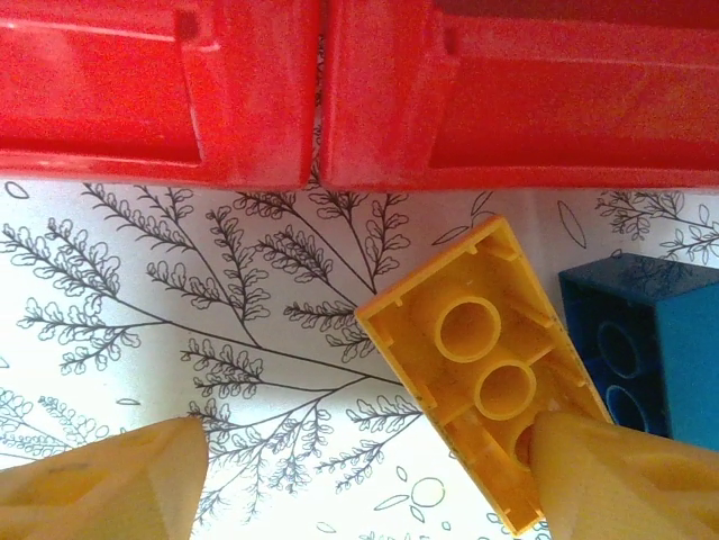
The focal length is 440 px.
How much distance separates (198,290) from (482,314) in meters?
0.062

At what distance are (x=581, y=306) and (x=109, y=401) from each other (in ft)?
0.370

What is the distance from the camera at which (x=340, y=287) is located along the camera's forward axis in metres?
0.103

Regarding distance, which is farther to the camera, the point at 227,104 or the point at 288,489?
the point at 288,489

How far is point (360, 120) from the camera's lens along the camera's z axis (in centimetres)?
5.6

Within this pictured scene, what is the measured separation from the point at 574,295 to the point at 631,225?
0.080ft

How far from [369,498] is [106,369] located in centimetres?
7.1

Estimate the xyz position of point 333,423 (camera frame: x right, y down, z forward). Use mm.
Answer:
(-7, 38, 108)

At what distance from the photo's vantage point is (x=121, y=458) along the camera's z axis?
0.236ft

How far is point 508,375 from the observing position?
0.092 meters

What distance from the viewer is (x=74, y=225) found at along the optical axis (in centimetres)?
9.2

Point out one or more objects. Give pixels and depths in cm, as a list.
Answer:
- yellow brick (483, 360): 8.9 cm

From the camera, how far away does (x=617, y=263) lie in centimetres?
10.5

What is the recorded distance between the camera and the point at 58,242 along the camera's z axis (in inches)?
3.64

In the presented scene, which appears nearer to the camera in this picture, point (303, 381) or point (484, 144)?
point (484, 144)

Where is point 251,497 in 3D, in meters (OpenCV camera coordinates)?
(-0.028, 0.057, 0.108)

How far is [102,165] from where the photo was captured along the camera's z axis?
0.200ft

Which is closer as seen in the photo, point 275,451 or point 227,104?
point 227,104
